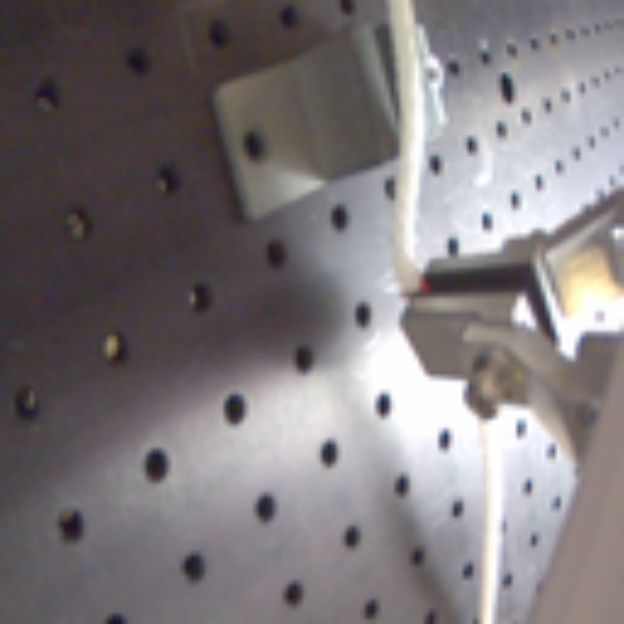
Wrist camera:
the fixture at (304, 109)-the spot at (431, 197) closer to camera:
the fixture at (304, 109)
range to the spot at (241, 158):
13.3 centimetres
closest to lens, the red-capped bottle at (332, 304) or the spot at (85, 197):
red-capped bottle not visible
